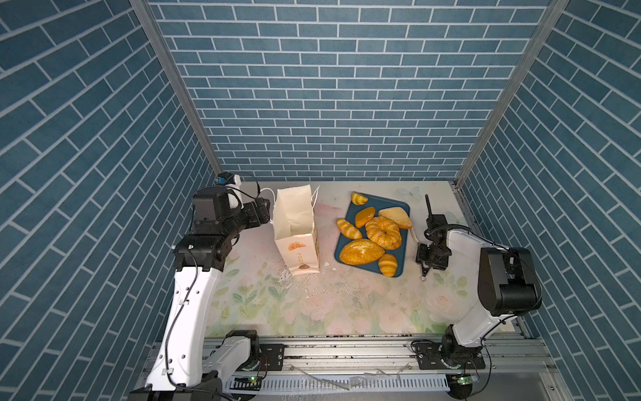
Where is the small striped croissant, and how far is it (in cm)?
(388, 264), 91.0 cm
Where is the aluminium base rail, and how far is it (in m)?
(317, 368), 0.743 m
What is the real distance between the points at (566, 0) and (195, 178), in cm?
137.2
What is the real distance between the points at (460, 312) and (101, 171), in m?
1.131
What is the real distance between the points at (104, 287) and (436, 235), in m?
0.890
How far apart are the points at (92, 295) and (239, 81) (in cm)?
77.5
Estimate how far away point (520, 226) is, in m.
0.872
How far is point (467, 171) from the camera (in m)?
1.217
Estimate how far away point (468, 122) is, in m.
1.029
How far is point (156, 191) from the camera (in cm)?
79.8
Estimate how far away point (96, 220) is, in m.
0.585
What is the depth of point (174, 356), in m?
0.375
